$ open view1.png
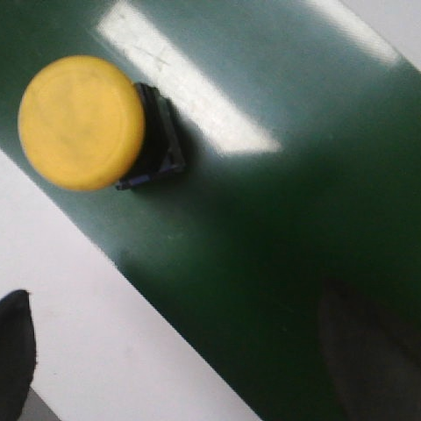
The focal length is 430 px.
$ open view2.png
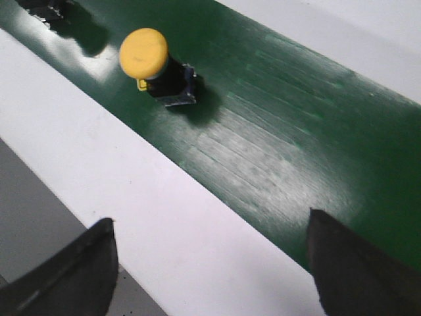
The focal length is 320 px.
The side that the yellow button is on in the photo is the left.
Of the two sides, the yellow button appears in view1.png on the left.
